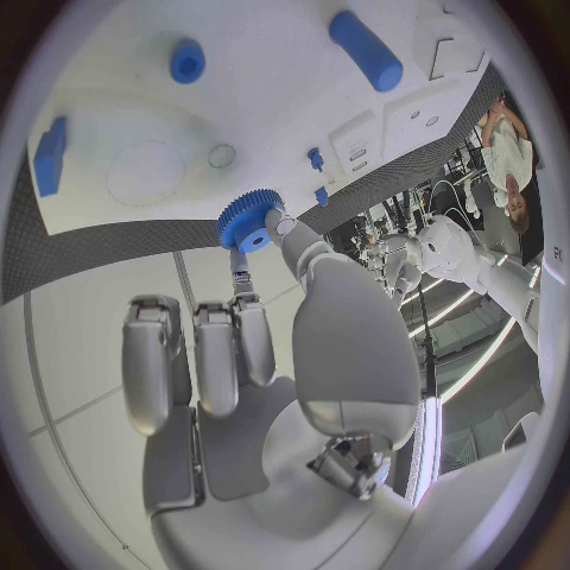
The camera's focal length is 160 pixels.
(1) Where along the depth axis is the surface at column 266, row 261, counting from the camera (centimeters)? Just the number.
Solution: 135.0
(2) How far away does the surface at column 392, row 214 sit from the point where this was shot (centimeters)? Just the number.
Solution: 66.0
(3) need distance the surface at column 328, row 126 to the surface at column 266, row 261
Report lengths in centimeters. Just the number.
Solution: 123.6
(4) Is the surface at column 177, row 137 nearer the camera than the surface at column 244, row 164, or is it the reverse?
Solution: surface at column 177, row 137
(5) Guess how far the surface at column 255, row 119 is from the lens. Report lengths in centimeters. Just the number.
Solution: 9.4
